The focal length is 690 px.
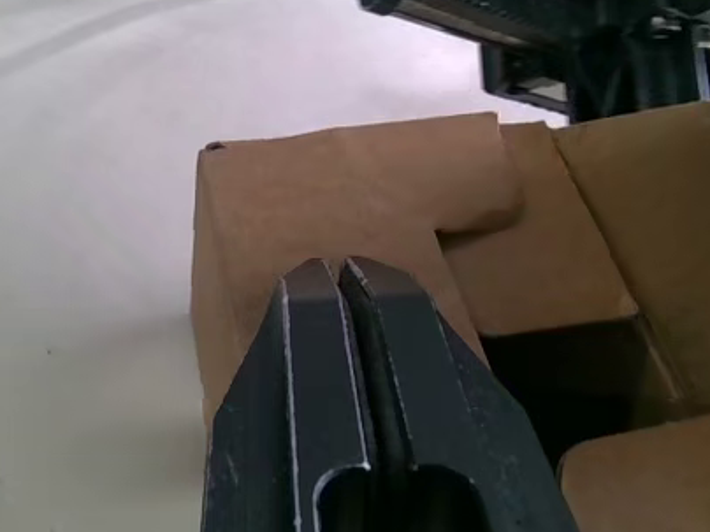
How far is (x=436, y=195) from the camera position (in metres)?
0.117

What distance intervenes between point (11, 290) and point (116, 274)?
0.023 meters

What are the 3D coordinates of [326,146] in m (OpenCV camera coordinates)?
(-0.005, -0.021, 0.119)

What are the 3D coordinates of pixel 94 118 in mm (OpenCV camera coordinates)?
(-67, -38, 168)

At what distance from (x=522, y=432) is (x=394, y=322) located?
0.057ft

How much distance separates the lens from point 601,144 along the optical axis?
12.1cm

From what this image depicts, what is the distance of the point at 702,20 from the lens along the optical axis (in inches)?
5.30

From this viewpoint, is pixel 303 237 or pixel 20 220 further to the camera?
pixel 20 220

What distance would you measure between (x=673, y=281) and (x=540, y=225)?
0.021m

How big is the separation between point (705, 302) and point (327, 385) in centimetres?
6.6

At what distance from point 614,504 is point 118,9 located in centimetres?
17.1

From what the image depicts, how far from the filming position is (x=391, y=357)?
0.070 m

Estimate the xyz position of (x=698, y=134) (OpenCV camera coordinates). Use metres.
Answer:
(0.051, -0.020, 0.110)

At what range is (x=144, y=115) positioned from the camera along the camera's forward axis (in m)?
0.172

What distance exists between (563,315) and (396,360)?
4.8cm

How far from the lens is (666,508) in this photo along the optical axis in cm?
9.0

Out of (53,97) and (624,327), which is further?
(53,97)

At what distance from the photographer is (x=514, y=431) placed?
0.065 metres

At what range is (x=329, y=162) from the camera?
11.7cm

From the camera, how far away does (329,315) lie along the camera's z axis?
75mm
